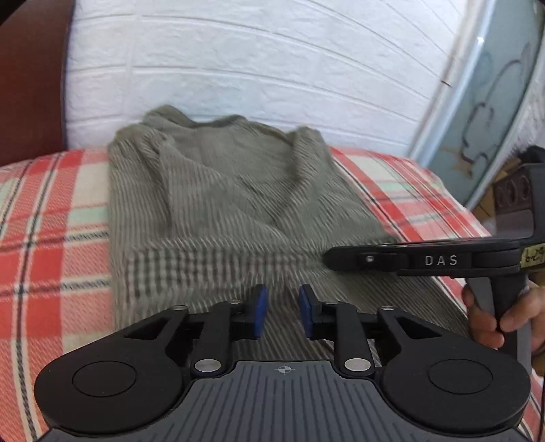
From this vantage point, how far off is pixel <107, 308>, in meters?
The camera is 0.137 meters from pixel <107, 308>.
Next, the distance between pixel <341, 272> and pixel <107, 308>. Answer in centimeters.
Looks like 17.2 centimeters.
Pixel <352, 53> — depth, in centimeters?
36.3 centimeters.
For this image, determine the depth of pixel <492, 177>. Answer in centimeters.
It's about 105.4 centimeters away.
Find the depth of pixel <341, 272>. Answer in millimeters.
Depth: 187 millimeters.
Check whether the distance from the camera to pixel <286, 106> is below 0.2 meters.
no
